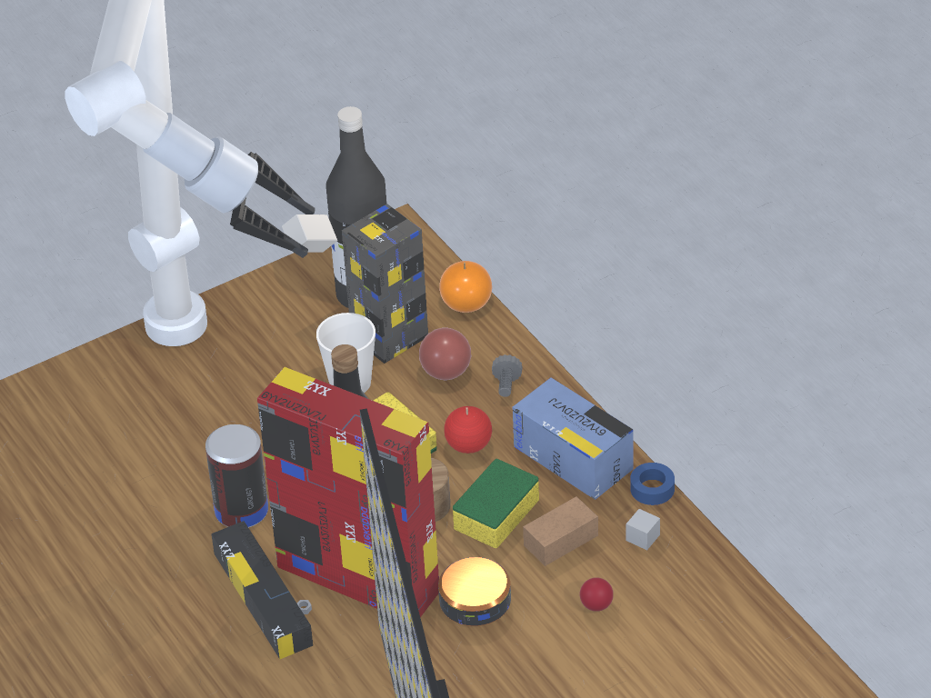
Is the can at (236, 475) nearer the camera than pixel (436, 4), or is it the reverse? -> the can at (236, 475)
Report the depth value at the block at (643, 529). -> approximately 3.6 m
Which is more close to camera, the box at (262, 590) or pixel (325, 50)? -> the box at (262, 590)
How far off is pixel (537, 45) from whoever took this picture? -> approximately 5.7 m
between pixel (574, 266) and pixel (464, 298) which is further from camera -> pixel (574, 266)
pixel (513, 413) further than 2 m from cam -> yes
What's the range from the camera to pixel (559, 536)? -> approximately 3.6 m
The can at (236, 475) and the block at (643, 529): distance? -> approximately 0.5 m
